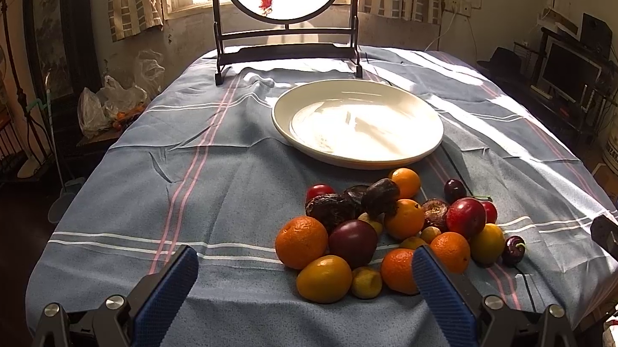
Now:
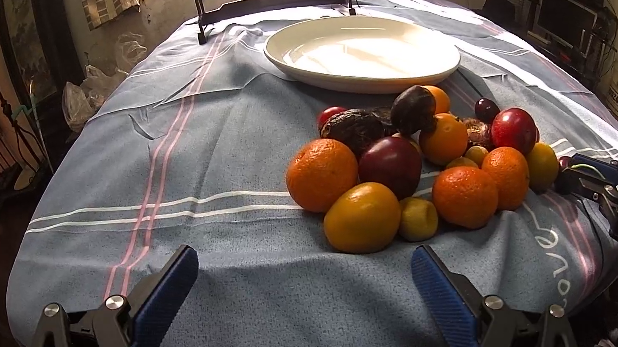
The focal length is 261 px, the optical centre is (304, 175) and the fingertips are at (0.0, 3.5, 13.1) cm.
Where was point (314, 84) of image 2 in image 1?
[310, 155]
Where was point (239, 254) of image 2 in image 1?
[236, 291]
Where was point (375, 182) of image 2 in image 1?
[337, 256]
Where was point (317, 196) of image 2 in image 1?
[294, 259]
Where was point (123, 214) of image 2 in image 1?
[144, 245]
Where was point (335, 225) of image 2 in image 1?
[303, 282]
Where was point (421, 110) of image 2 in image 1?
[384, 200]
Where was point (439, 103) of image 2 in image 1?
[408, 186]
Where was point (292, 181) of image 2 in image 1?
[279, 246]
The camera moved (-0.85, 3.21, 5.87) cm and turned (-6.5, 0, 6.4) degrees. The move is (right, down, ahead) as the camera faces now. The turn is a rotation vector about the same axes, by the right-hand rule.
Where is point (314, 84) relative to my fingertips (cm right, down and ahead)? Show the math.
Match in image 1: (310, 155)
Lens distortion: too large to triangulate
Depth by eye ≈ 25.0 cm
Right of the camera ≈ 1.0 cm
Down from the camera ≈ -9.0 cm
From the fingertips = (right, down, depth) − fingertips = (1.0, -9.0, 25.0) − (0.0, 3.5, 13.1) = (1.0, -12.5, 11.9) cm
Between the fingers? no
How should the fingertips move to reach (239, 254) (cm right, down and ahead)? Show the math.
Match in image 1: (236, 291)
Lens distortion: too large to triangulate
Depth by eye ≈ 14.1 cm
Right of the camera ≈ -3.7 cm
Down from the camera ≈ 4.5 cm
From the fingertips = (right, down, depth) − fingertips = (-3.7, 4.5, 14.1) − (0.0, 3.5, 13.1) = (-3.7, 1.0, 1.0) cm
Between the fingers? maybe
